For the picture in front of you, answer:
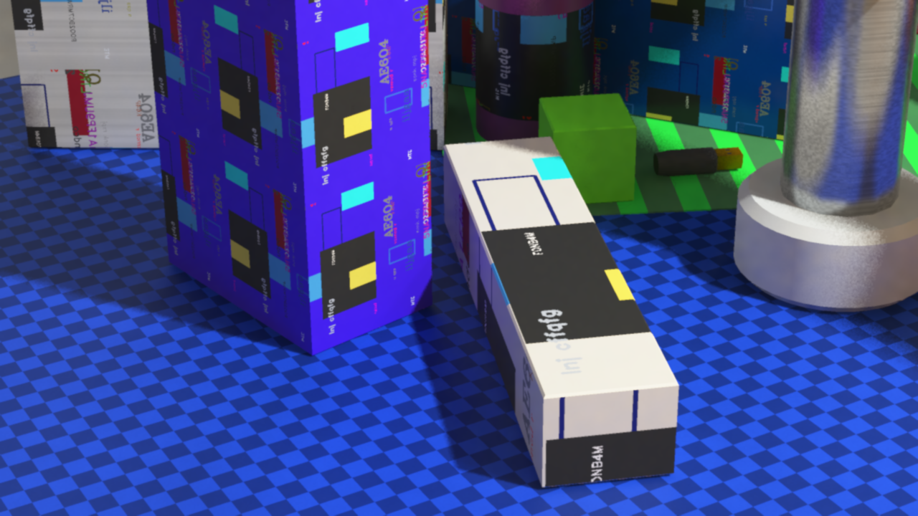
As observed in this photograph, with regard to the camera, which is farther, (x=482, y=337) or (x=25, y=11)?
(x=25, y=11)

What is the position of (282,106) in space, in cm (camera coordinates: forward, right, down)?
(69.1, -6.2, -5.4)

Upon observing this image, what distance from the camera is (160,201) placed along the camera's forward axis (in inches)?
33.31

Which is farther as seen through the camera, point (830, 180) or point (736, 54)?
point (736, 54)

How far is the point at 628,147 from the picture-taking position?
829mm

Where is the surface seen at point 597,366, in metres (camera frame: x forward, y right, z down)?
(0.653, 0.046, 0.036)

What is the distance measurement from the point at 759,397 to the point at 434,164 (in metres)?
0.229

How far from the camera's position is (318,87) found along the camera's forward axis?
68.5 cm

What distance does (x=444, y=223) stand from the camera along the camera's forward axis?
0.826 meters

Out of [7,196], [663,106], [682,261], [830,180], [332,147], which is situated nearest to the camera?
[332,147]

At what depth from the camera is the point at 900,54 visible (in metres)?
0.727

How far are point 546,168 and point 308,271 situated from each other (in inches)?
4.87

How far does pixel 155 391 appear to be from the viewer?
711mm

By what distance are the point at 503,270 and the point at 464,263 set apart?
6.9 cm

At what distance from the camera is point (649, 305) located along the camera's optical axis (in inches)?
30.06

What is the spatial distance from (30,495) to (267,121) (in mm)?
156

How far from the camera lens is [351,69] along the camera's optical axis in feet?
2.271

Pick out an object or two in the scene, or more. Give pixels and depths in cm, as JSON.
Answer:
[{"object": "box", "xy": [559, 316], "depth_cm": 68.2}, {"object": "plug", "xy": [696, 160], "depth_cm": 85.8}]
